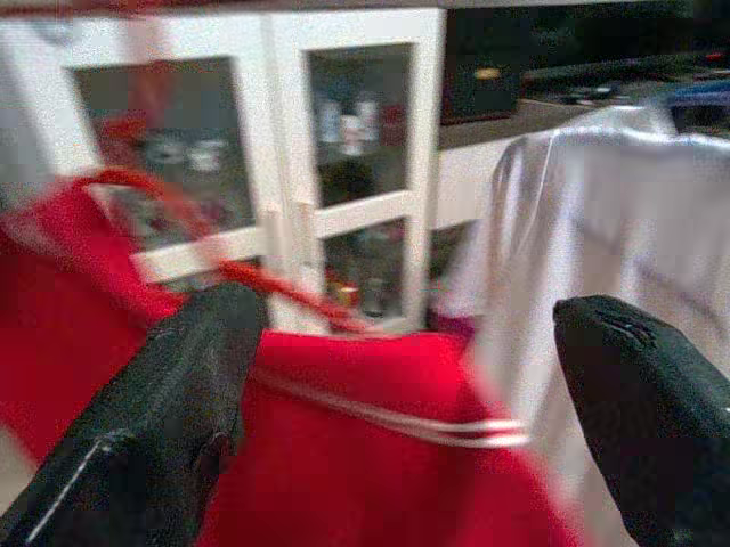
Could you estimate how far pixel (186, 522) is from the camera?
About 6.8 cm.

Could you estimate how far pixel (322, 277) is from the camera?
About 107.3 cm.

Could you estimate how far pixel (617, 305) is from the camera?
About 8.5 cm.

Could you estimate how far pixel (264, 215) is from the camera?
About 89.3 cm.

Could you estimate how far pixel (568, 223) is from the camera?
About 41.5 cm.

